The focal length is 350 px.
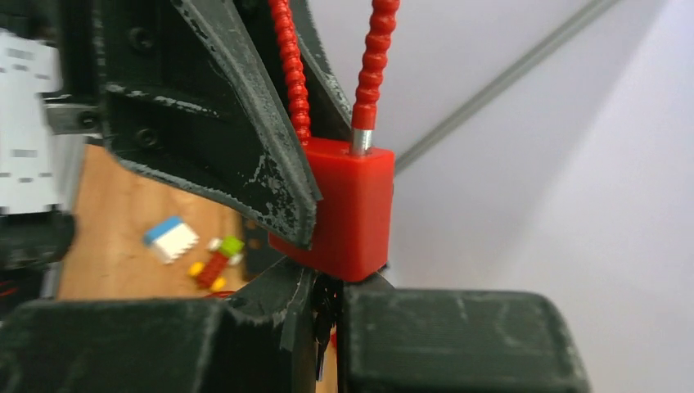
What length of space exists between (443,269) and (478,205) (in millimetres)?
180

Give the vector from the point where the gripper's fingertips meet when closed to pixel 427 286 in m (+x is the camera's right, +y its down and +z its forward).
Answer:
(0.220, 0.218, 0.745)

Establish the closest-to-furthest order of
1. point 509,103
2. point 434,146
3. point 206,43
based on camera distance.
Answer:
point 206,43 < point 509,103 < point 434,146

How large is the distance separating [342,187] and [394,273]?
94.1cm

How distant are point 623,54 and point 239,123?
848 mm

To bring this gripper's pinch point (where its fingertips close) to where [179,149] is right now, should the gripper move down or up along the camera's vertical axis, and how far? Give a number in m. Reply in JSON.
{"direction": "up", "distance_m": 0.032}

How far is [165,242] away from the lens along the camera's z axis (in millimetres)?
597

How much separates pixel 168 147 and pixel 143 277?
0.553 meters

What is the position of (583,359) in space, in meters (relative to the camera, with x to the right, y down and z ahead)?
(0.431, 0.296, 0.623)

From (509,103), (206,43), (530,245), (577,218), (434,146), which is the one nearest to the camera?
(206,43)

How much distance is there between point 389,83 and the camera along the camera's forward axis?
76.1 centimetres

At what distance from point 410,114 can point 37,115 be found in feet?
2.291

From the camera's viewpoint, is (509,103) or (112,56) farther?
(509,103)

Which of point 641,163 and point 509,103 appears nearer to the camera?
point 641,163

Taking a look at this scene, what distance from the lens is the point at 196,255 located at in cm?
64.8

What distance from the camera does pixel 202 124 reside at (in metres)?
0.100

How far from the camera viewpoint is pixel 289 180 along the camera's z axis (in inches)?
3.19

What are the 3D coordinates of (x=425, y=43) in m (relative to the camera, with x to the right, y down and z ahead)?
(0.162, -0.300, 0.696)

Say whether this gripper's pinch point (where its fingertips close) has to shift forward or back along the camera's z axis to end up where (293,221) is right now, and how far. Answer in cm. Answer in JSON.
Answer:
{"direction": "back", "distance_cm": 6.7}

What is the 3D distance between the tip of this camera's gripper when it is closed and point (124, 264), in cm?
55.1

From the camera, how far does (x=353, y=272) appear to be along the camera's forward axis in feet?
0.282

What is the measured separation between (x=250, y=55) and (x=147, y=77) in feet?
0.139

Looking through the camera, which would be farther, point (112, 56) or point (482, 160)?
point (482, 160)

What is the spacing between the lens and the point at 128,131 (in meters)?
0.111

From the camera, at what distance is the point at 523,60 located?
0.777 metres

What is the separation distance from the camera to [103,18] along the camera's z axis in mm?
97

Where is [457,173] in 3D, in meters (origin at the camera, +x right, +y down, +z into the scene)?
(0.292, -0.052, 0.894)
